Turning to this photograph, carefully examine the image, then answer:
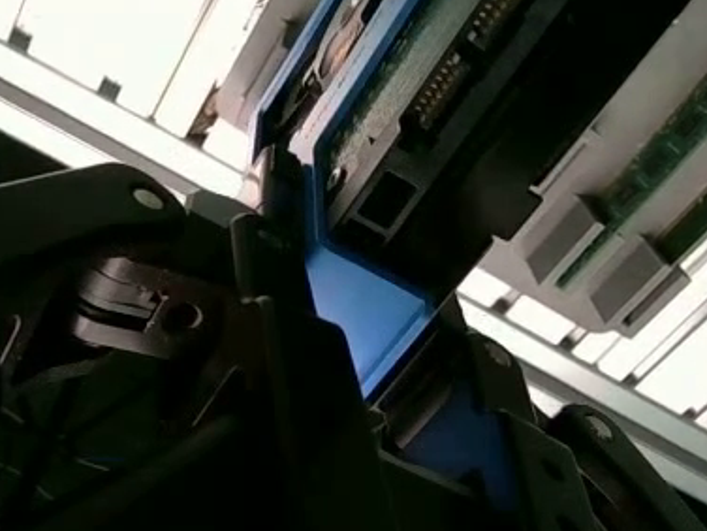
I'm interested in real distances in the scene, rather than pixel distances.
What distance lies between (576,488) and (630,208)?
0.22m

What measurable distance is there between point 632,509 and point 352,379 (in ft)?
0.17

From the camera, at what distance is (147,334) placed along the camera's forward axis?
106 millimetres

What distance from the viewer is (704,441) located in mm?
395

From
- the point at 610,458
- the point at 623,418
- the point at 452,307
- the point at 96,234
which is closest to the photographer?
the point at 96,234

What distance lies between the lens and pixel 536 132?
0.12 m

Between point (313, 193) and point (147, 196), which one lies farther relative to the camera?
point (313, 193)

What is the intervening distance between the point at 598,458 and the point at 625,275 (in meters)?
0.22

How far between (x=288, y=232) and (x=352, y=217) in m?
0.01

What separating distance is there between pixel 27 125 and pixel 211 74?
8.2cm

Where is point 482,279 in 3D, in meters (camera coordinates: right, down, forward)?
(0.057, 0.006, 0.343)

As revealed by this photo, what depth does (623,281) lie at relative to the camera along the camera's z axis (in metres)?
0.33

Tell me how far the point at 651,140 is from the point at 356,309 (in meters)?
0.22

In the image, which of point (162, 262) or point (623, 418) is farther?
point (623, 418)

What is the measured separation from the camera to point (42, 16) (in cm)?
28.0

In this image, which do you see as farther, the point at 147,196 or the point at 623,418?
the point at 623,418

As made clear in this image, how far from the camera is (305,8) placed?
0.908 feet

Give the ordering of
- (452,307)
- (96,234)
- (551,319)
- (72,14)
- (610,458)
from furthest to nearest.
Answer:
(551,319)
(72,14)
(452,307)
(610,458)
(96,234)

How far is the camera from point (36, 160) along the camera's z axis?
45.84 inches

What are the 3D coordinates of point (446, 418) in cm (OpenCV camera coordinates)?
(1.5, 2.5, 12.1)

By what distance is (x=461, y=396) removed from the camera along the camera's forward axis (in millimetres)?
121

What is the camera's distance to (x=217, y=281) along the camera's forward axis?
11.2cm

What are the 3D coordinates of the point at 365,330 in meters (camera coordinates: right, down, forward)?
(0.002, 0.012, 0.133)
